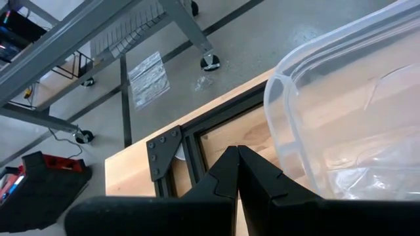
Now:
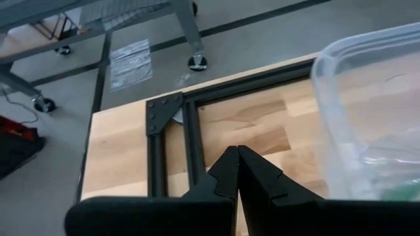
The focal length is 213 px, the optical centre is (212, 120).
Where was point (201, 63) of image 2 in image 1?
[213, 62]
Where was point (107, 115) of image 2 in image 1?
[117, 159]
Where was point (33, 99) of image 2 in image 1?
[74, 134]
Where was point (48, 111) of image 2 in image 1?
[88, 141]
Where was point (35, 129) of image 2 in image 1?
[82, 160]
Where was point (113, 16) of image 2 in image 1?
[118, 41]
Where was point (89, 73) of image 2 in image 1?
[114, 98]
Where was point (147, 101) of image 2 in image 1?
[147, 142]
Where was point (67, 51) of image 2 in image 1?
[91, 82]
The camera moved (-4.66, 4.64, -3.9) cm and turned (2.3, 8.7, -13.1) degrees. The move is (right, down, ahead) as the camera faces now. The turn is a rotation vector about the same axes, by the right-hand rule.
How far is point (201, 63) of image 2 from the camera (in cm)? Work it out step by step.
Same point in image 1: (213, 62)
Lens distortion: small
Corrected for the turn = (213, 62) rotated by (-2.3, -8.7, 13.1) degrees = (193, 69)
Shift in x = 193 − 201 = -8 px, too small to triangulate
Depth by eye ≈ 138.1 cm
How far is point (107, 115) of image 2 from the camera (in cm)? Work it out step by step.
Same point in image 1: (117, 159)
Lens distortion: small
Corrected for the turn = (117, 159) rotated by (-2.3, -8.7, 13.1) degrees = (66, 143)
Shift in x = 66 − 107 = -41 px
Pixels from centre = 66 − 212 = -146 px
Depth = (focal length × move right − pixels from centre × move ahead) / shift = (213 × (-4.66) − (-146) × (-3.9)) / (-41) = (-992.58 − 569.4) / (-41) = -1561.98 / (-41) = 38.1 cm
